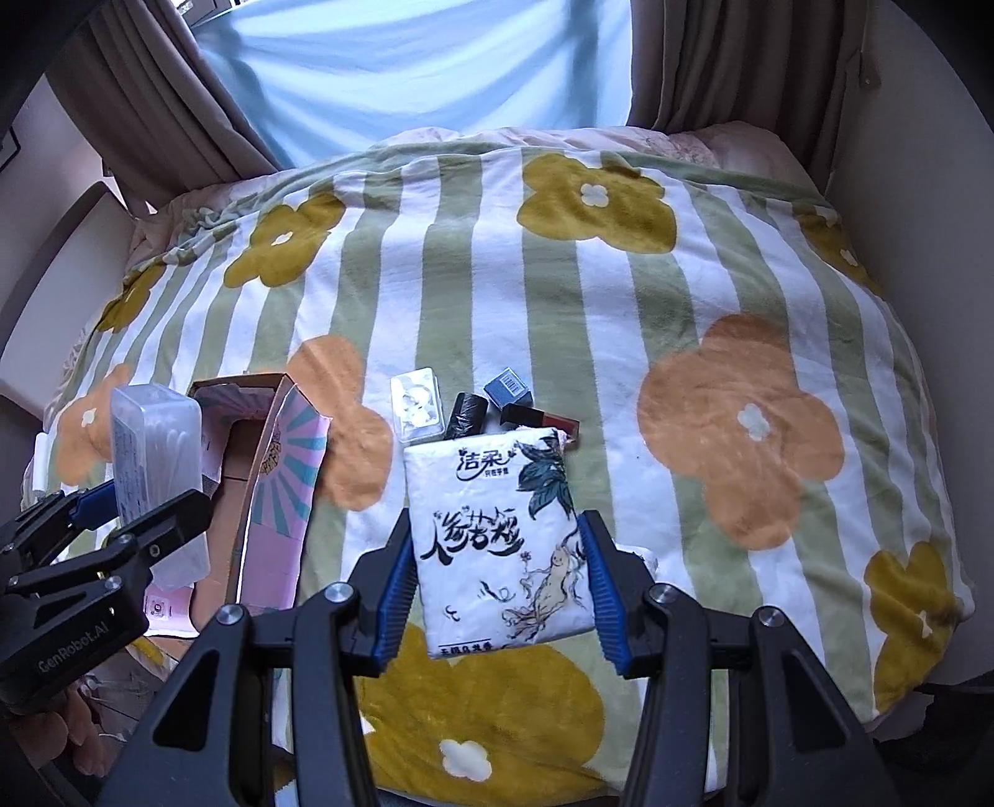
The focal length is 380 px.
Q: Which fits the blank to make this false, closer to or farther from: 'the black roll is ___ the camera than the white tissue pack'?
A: Closer to.
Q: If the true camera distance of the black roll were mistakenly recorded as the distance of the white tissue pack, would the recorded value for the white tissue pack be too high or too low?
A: Too high.
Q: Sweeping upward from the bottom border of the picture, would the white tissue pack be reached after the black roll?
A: No.
